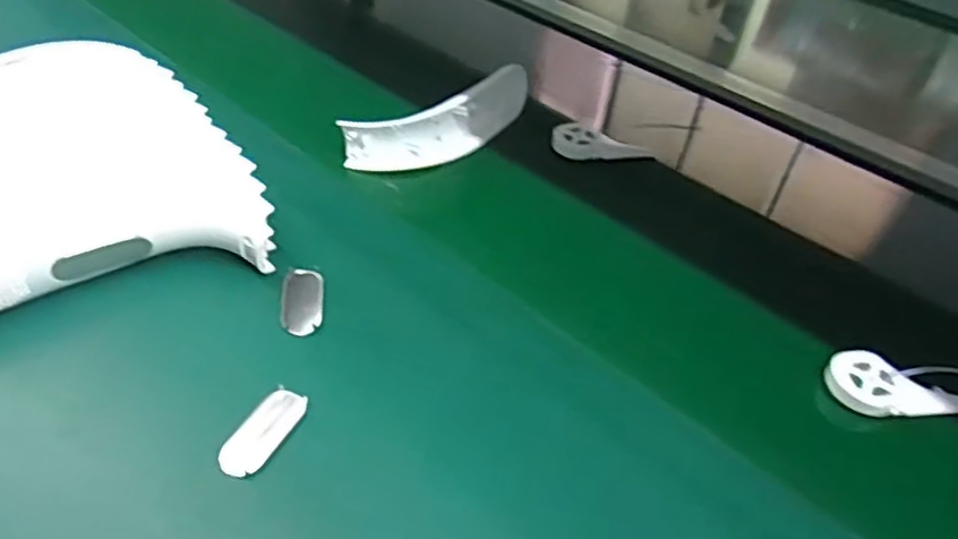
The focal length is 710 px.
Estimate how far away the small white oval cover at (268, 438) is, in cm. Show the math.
Endpoints: (298, 394), (225, 474)
Physical size ≈ 6.1 cm
Size in the image = √((298 − 225)² + (474 − 394)²) = 108 px
Depth = focal length × physical size ÷ size in the image = 710 × 6.1 ÷ 108 = 40.1 cm
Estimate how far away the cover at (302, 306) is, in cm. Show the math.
Endpoints: (303, 268), (301, 337)
Physical size ≈ 4.5 cm
Size in the image = √((303 − 301)² + (337 − 268)²) = 69 px
Depth = focal length × physical size ÷ size in the image = 710 × 4.5 ÷ 69 = 46.3 cm
